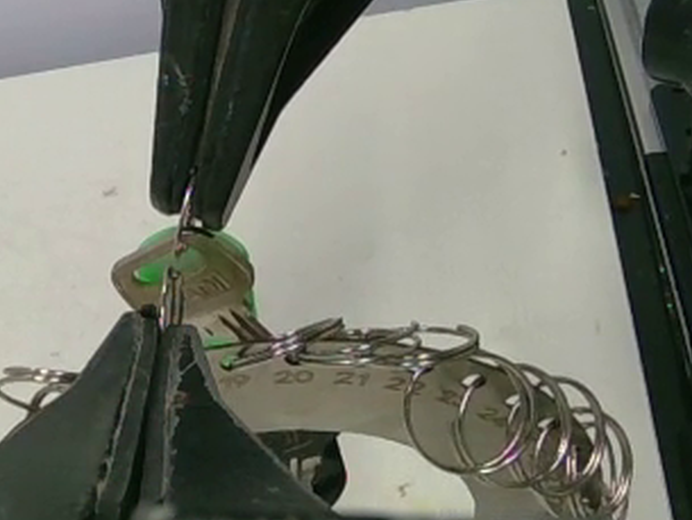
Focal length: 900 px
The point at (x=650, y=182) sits 52.1 centimetres from the camera.
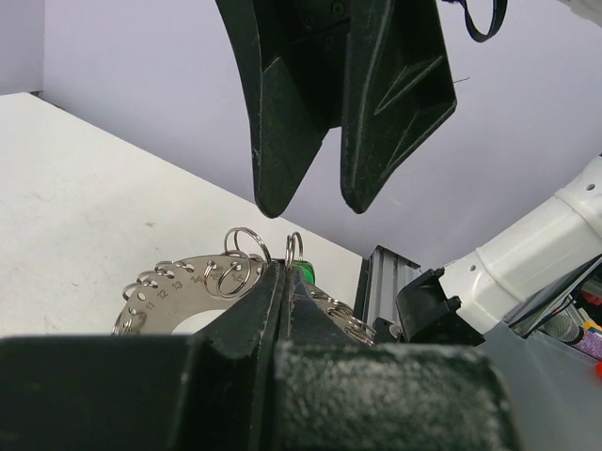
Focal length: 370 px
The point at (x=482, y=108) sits 56.9 centimetres from the camera.
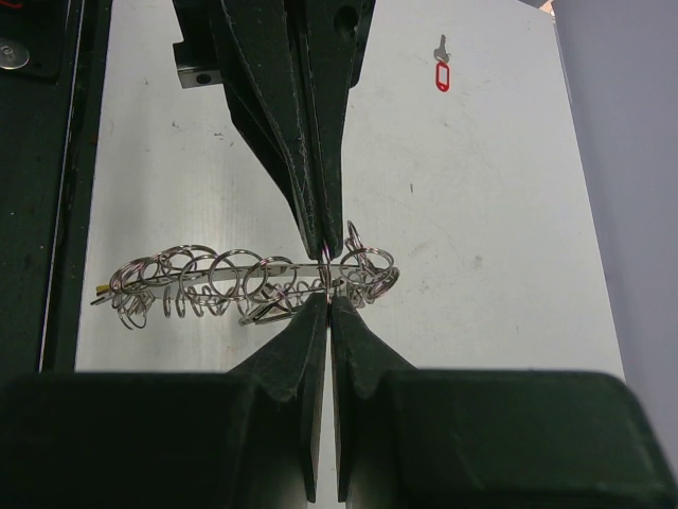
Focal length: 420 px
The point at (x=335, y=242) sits 14.9 centimetres from the camera.
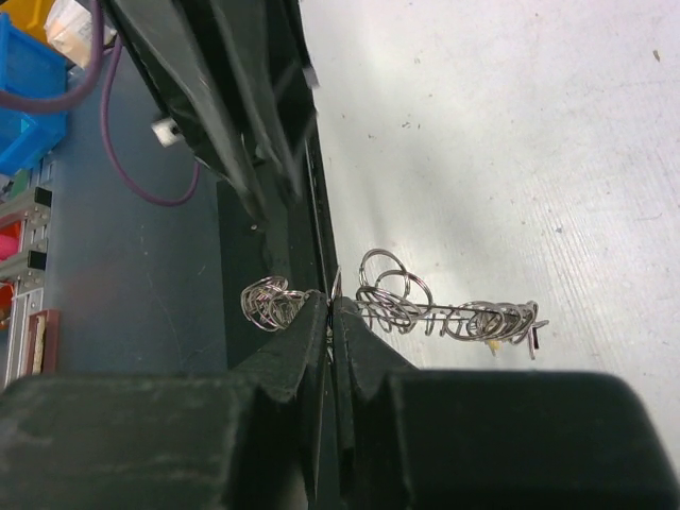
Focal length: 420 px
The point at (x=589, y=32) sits 41.1 centimetres from the camera.
